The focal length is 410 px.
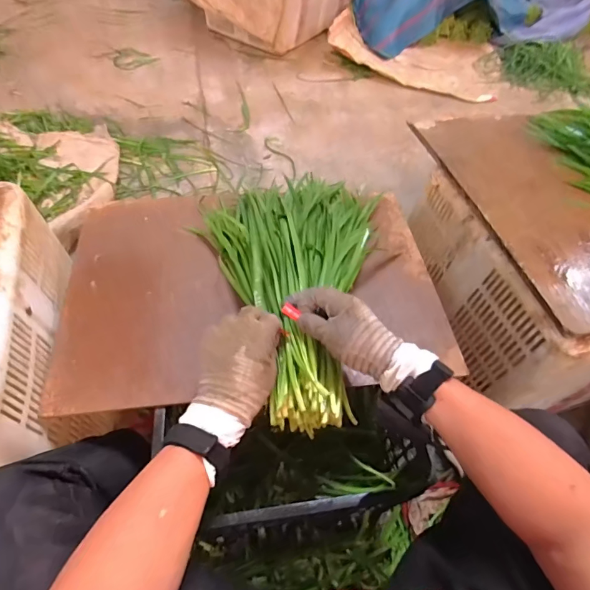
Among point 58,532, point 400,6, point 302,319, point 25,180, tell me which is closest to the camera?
point 58,532

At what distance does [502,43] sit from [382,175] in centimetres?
111.1

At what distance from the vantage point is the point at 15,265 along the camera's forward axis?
52.1cm

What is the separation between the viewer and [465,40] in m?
1.859

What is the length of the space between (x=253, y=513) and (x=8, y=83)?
5.481 ft

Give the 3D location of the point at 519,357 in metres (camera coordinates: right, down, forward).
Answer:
(0.329, 0.091, 0.604)

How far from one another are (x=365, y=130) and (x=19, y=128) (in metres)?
1.091

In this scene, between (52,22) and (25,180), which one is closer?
(25,180)

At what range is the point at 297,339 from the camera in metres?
0.477

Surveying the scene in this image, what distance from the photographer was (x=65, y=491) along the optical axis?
1.264 feet

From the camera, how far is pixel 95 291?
595 millimetres

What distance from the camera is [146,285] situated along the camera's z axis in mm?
607

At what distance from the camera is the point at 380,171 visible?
50.49 inches

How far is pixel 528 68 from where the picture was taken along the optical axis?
1733 millimetres

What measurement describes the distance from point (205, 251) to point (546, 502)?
1.694 feet

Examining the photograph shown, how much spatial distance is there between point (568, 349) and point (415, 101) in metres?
1.238

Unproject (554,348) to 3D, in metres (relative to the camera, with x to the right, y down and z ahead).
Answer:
(0.343, 0.071, 0.546)

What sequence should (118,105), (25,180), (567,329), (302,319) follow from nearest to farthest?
1. (302,319)
2. (567,329)
3. (25,180)
4. (118,105)

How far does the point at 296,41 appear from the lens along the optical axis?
166.9 cm

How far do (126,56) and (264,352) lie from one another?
1623 millimetres

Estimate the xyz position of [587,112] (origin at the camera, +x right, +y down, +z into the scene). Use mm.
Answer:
(520, -325, 733)

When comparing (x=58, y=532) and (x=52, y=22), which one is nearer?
(x=58, y=532)

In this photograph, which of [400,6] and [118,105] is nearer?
[118,105]
